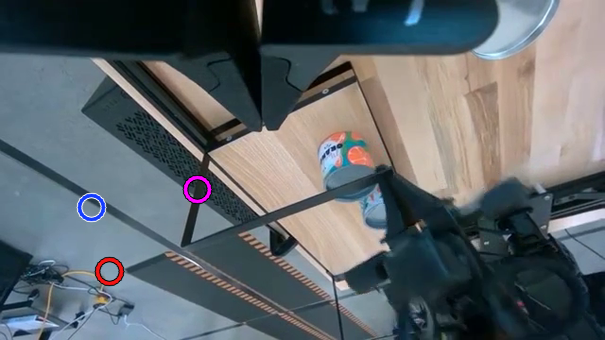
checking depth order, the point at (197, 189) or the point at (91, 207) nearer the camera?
the point at (197, 189)
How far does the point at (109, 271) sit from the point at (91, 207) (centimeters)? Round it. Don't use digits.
eighty-nine centimetres
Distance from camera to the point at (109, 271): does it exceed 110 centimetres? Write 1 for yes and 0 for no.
1
